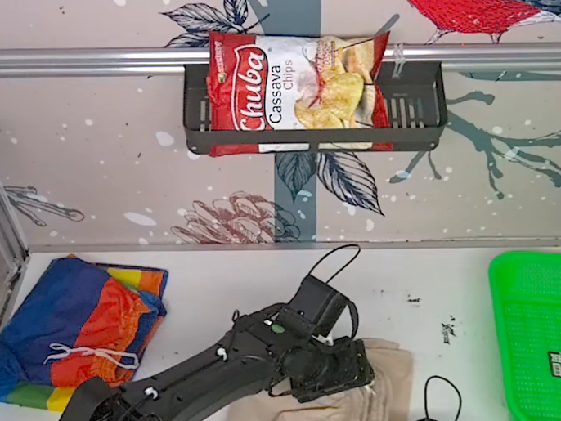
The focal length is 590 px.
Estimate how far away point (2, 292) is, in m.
1.240
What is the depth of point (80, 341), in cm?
106.3
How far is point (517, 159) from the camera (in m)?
1.155
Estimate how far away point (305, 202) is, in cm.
121.5
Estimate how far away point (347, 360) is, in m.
0.807
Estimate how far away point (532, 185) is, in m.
1.196
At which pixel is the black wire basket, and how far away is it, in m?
(419, 120), 0.972 m
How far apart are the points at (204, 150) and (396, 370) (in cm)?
49.5
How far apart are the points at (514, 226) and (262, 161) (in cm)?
56.0
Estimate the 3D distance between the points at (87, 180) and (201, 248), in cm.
27.0
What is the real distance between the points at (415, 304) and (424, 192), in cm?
23.7
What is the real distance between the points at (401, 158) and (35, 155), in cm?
70.5
